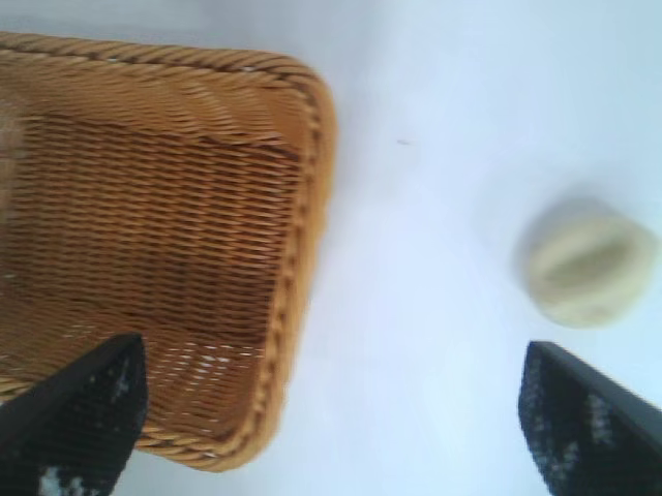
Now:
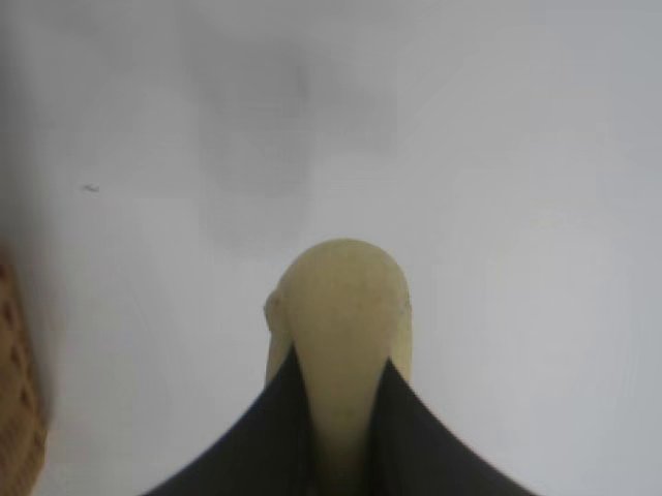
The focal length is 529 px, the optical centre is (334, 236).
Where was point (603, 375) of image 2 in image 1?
out of view
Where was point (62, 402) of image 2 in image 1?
[323, 291]
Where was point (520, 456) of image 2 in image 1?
out of view
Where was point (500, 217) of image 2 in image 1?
out of view
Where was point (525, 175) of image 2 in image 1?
out of view
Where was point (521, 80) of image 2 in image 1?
out of view
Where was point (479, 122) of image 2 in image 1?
out of view
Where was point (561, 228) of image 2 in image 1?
out of view
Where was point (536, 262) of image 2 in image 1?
out of view
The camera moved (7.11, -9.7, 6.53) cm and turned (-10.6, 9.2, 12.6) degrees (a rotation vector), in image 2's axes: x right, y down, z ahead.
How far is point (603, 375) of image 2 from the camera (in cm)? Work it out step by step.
In image 1: out of view, so can't triangulate
Depth ≈ 23.1 cm
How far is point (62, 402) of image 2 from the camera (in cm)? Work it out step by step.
In image 1: (323, 291)
Lens distortion: small
Without the rotation = (323, 291) rotated by (10.6, -9.2, -12.6) degrees = (239, 204)
Parallax in y = 204 - 402 = -198 px
Pixels from centre = 204 - 236 = -32 px
Depth = (focal length * move down - pixels from centre * move ahead) / parallax = (529 * (-9.7) - (-32) * 6.53) / (-198) = (-5131.3 - (-208.96)) / (-198) = -4922.34 / (-198) = 24.9 cm
